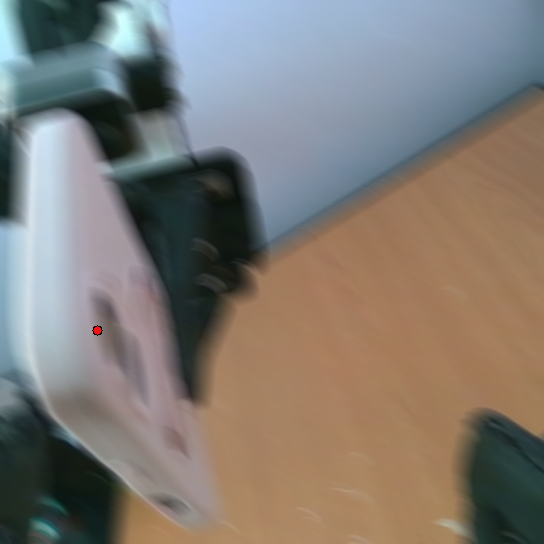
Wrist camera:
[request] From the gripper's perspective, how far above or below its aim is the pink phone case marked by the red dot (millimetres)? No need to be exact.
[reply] up by 10 mm
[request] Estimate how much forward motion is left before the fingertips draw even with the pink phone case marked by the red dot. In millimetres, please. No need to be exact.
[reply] 15 mm
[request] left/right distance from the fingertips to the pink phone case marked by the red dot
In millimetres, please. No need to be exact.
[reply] left by 30 mm
